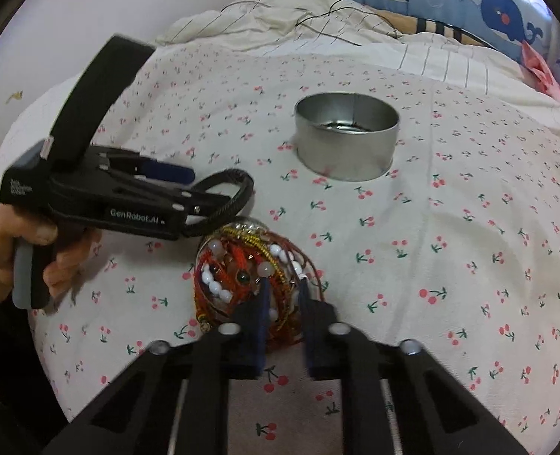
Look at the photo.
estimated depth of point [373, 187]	17.9 cm.
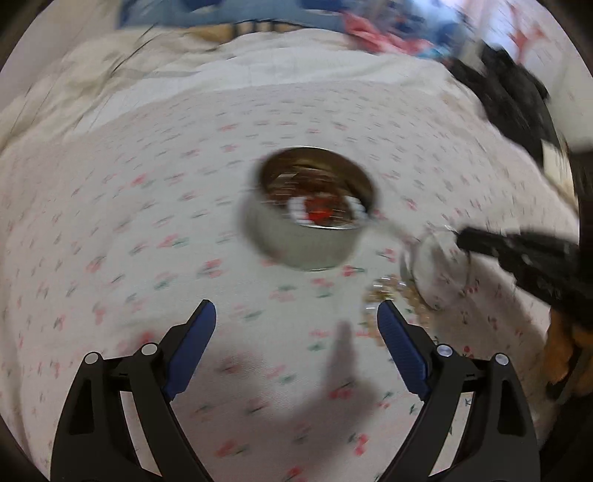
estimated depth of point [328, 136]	27.0 cm.
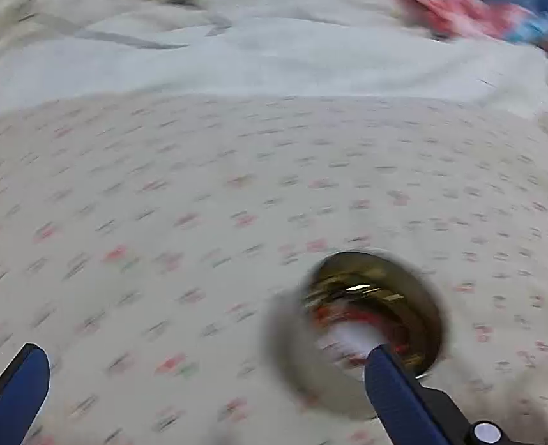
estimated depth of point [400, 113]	47.7 cm.
